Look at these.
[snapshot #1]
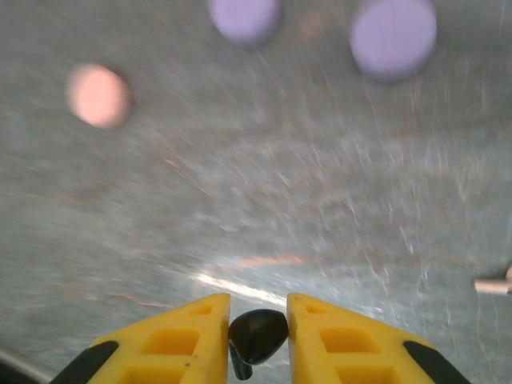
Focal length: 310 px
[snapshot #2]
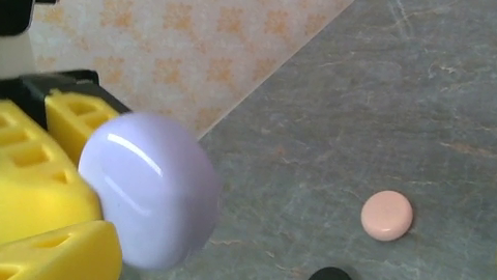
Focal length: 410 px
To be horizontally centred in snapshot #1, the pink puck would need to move right.
